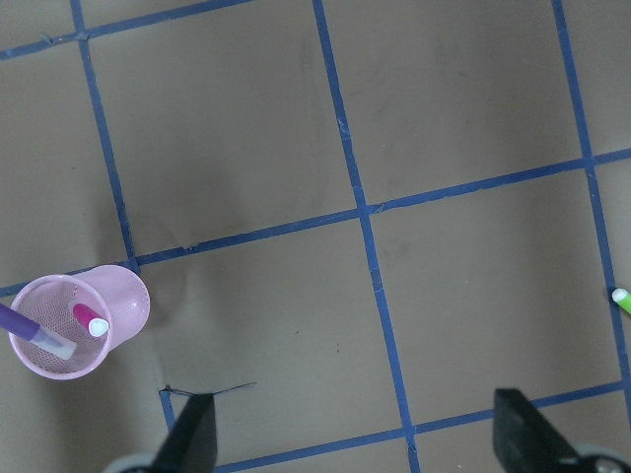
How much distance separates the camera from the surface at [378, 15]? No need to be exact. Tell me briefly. Somewhere near 47 cm.
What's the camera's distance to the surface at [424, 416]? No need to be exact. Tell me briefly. Looks like 49 cm.
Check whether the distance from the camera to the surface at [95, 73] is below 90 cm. yes
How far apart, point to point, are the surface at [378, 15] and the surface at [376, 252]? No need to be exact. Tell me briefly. roughly 24 cm
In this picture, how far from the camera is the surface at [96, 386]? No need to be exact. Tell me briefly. Roughly 49 cm from the viewpoint.
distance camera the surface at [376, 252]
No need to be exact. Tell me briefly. 48 cm from the camera.
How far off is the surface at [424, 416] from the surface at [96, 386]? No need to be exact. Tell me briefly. ~35 cm
